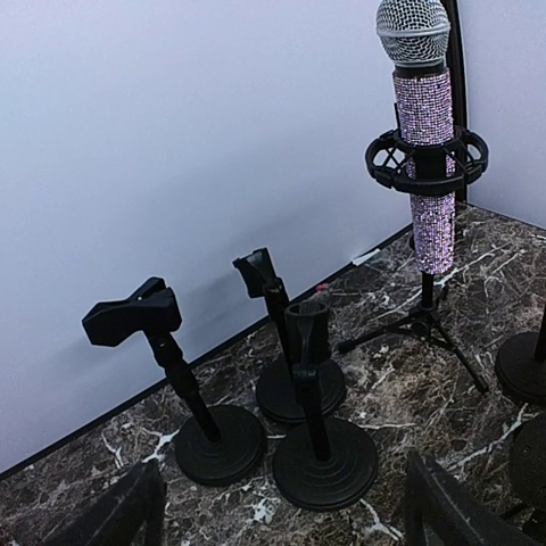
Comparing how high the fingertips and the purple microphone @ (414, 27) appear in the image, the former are lower.
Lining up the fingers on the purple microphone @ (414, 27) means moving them 83 mm right and 146 mm up.
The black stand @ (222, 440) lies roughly 354 mm from the fingertips.
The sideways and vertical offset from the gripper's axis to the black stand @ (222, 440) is 63 mm left and 253 mm down.
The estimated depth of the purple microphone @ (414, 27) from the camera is 198 mm.
